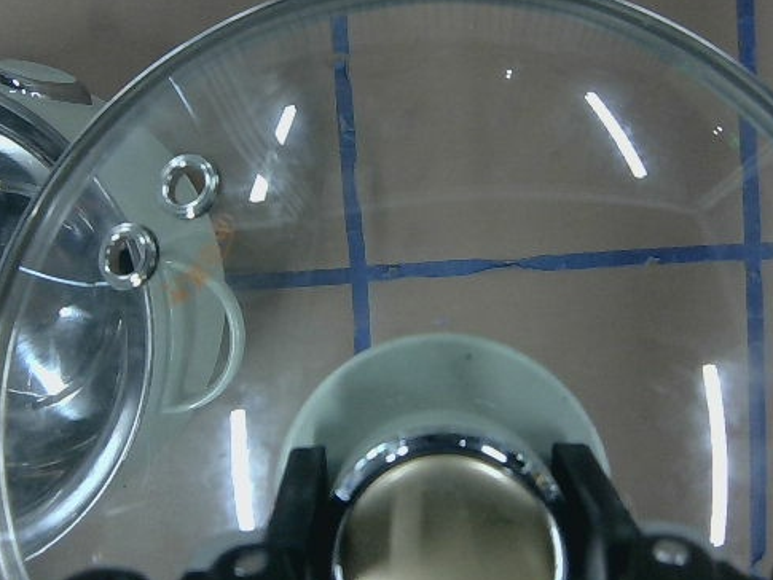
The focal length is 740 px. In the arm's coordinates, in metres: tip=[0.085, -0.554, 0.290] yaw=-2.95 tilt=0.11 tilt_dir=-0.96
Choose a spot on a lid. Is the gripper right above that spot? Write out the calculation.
Lid: pixel (431, 176)
Spot straight below the gripper: (437, 486)
Gap right in the image ≈ 0.005 m
Gap up in the image ≈ 0.082 m
Image right, in the arm's axes = (cos(yaw), sin(yaw)) = (cos(-2.95), sin(-2.95)) = (-0.982, -0.190)
Image up, in the arm's axes = (-sin(yaw), cos(yaw)) = (0.190, -0.982)
Move = gap right * image right + gap up * image up = 0.005 * (-0.982, -0.190) + 0.082 * (0.190, -0.982) = (0.011, -0.081) m
New position = tip + move = (0.085, -0.554) + (0.011, -0.081) = (0.096, -0.635) m
Length of the move = sqrt(0.011^2 + (-0.081)^2) = 0.082 m
Lined up (within 0.02 m)? 0.082 >= 0.02, so no
